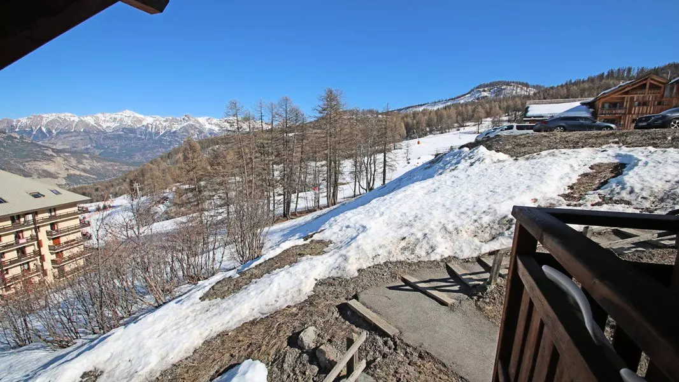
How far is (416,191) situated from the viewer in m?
13.8

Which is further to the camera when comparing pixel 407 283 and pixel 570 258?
pixel 407 283

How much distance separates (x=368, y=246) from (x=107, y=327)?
9.33m

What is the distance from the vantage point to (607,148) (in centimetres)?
1295

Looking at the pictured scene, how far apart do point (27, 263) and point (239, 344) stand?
117 ft

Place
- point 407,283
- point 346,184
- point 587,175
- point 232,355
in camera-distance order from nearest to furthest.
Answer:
point 232,355, point 407,283, point 587,175, point 346,184

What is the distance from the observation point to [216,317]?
606 cm

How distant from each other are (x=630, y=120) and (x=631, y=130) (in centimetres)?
2235

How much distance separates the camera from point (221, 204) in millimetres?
22750

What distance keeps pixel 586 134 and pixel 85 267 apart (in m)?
24.4

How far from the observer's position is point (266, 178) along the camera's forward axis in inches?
1100

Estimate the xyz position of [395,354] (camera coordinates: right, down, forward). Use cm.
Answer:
(89, 261, 450)

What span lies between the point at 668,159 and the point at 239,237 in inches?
681

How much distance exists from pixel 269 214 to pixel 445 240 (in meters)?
9.92

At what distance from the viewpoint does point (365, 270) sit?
7.52 meters

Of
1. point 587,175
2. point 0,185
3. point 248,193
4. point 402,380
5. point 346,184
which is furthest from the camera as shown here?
point 346,184

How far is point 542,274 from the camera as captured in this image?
5.03 feet

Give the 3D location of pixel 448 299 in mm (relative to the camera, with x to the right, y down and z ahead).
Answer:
(2241, 2228, 5789)

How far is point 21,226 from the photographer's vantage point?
26906 millimetres

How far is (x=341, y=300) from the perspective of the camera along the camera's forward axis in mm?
6207

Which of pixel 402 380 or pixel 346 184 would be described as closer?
pixel 402 380

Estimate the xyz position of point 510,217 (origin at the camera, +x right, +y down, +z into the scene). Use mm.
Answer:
(5470, 845, 9023)

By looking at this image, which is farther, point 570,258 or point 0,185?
point 0,185
